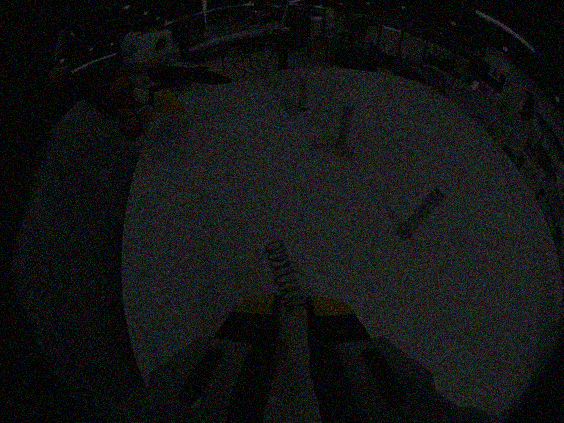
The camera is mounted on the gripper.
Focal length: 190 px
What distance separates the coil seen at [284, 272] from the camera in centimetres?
~13.4 centimeters.
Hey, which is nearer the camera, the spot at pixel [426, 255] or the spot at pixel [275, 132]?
The spot at pixel [426, 255].
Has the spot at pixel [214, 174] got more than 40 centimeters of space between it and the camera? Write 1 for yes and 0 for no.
0
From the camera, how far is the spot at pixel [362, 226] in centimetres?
~15.5 centimeters.
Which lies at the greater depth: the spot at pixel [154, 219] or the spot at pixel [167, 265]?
The spot at pixel [154, 219].
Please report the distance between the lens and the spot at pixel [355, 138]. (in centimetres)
~23.0 centimeters.
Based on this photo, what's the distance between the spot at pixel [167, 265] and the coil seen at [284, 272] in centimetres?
~10.2 centimeters.
